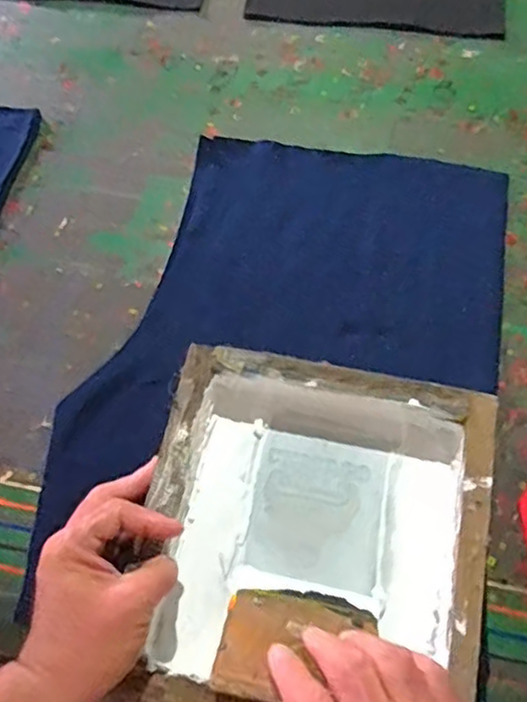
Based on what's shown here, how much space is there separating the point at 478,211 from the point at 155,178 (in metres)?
0.327

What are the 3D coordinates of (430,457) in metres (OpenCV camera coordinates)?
(0.133, 0.085, 0.531)

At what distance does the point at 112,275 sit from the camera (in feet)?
2.017

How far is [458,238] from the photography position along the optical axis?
61.9cm

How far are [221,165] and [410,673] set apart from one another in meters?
0.485

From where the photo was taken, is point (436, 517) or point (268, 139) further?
point (268, 139)

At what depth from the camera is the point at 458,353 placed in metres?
0.572

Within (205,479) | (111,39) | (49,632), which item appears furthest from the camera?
(111,39)

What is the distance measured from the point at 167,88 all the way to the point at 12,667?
0.576 meters

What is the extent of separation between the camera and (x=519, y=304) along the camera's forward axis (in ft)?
1.936

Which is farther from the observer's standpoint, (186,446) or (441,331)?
(441,331)

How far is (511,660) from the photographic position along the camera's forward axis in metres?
0.482

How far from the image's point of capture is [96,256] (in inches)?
24.48

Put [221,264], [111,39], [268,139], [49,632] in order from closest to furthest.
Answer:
[49,632]
[221,264]
[268,139]
[111,39]

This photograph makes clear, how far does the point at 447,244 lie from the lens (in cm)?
61.6

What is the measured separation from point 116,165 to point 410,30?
38.2 cm

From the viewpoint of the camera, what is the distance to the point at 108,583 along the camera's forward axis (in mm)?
424

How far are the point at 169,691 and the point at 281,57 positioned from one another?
638 mm

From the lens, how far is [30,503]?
1.764 feet

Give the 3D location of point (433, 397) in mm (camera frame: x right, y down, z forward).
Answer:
(132, 36, 512)

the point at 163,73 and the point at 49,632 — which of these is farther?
the point at 163,73

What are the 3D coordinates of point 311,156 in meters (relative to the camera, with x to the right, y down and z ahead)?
(0.050, -0.204, 0.664)

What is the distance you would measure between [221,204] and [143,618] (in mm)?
385
